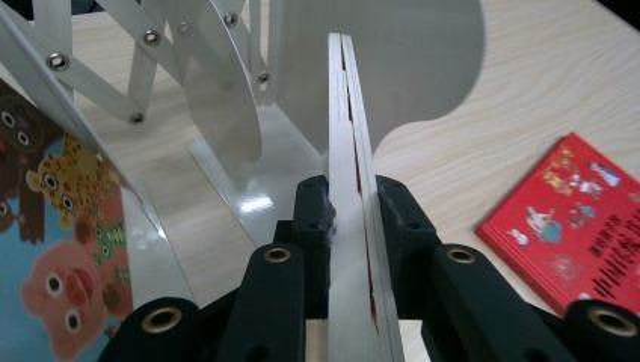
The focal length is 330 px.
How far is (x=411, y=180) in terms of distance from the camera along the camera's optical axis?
0.277m

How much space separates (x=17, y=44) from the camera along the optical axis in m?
0.132

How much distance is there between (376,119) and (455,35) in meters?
0.072

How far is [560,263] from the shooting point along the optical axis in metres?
0.249

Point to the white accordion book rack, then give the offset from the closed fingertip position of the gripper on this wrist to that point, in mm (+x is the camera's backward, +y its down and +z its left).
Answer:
(151,83), offset (-87, -67, 113)

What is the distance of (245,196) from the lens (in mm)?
243

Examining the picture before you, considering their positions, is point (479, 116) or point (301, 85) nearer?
point (301, 85)

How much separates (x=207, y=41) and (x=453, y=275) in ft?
0.434

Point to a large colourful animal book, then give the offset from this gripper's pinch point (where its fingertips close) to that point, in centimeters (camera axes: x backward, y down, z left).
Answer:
[52,227], offset (-3.4, 1.3, 13.1)

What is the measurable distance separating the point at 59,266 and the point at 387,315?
0.491 feet

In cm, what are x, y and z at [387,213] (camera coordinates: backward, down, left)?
(-8.9, 0.9, -1.8)

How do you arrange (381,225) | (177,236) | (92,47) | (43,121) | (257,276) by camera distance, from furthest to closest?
1. (92,47)
2. (177,236)
3. (43,121)
4. (381,225)
5. (257,276)

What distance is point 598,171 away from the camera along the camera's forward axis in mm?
307

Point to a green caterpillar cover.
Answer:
(347, 119)

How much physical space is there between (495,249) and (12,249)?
285 mm

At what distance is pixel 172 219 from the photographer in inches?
8.91

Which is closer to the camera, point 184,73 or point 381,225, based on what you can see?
point 381,225

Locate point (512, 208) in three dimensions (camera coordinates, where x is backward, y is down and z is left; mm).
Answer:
(-267, 23, -158)

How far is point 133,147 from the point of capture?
0.818ft

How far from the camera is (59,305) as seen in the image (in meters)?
0.137
